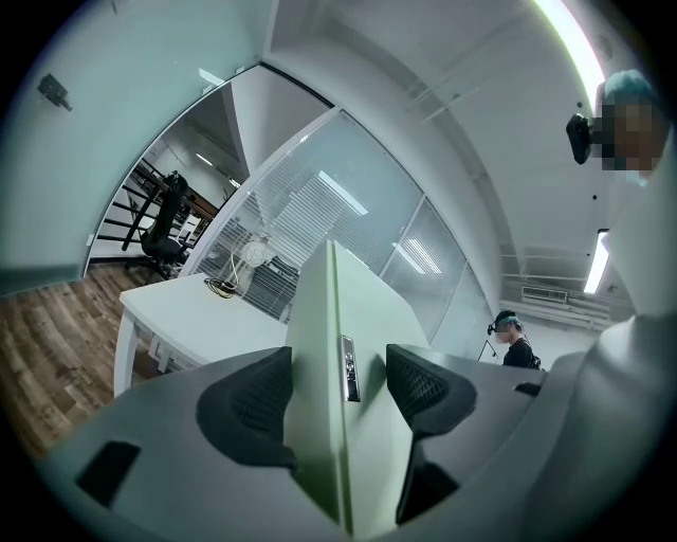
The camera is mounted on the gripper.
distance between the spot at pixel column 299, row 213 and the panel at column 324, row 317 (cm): 94.4
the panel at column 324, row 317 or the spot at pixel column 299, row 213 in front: panel at column 324, row 317
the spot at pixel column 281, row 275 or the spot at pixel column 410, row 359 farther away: spot at pixel column 281, row 275
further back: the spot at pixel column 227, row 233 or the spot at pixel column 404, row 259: spot at pixel column 404, row 259
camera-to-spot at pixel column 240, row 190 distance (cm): 76.5
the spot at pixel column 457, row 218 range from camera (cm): 149.8
